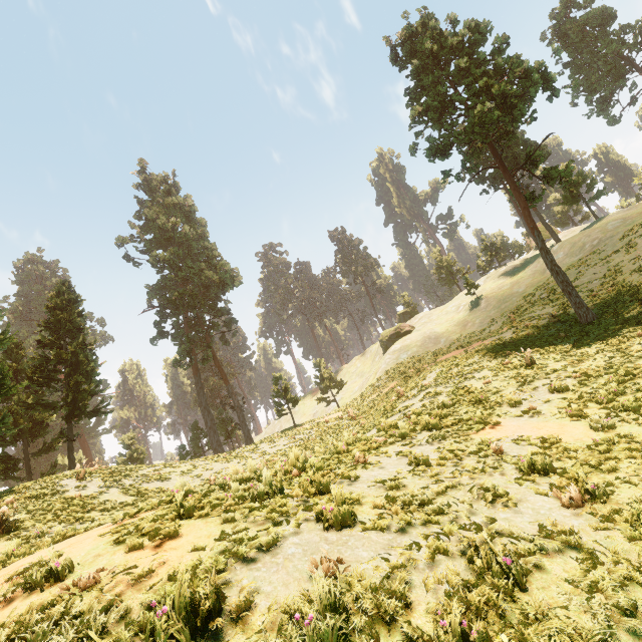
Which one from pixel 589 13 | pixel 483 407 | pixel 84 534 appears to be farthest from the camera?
pixel 589 13

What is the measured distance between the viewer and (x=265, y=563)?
4168mm

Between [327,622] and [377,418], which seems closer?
[327,622]

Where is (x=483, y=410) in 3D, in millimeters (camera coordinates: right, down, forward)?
(5666, 3140, 11227)

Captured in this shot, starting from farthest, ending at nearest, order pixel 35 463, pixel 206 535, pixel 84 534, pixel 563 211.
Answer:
pixel 563 211
pixel 35 463
pixel 84 534
pixel 206 535

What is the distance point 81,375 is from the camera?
24609mm

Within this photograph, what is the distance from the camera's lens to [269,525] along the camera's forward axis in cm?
506

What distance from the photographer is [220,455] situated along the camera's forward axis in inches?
930

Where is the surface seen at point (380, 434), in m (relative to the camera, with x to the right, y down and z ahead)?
(2.21, 4.21, 11.87)

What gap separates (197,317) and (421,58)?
34794 millimetres

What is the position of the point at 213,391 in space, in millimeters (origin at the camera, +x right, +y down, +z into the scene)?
(-18298, 12000, 54469)

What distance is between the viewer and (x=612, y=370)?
1122 cm

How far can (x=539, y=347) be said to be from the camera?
1620cm

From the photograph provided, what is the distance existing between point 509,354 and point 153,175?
53.0m

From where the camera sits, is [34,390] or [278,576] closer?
[278,576]

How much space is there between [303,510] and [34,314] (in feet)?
265

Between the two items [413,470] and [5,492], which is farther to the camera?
[5,492]

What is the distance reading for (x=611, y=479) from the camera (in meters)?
5.85

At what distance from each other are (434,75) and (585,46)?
49.0m

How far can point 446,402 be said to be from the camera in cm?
1264

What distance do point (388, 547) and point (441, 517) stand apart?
132 cm

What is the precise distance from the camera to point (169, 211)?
4609cm

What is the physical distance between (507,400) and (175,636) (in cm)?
1181
